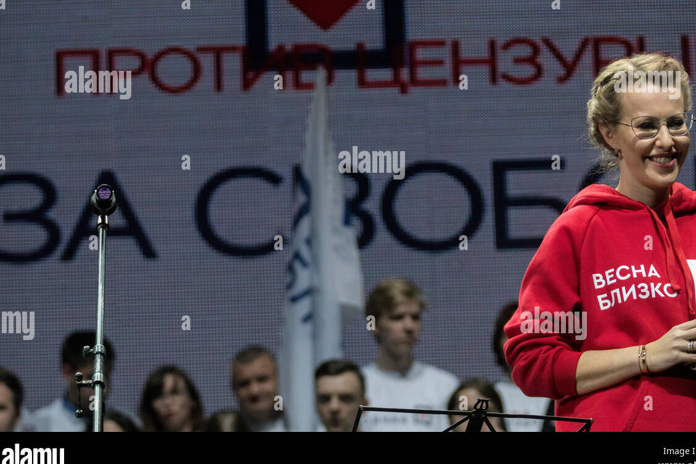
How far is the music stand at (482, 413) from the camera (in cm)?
375.0
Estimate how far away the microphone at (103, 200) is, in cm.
603.1
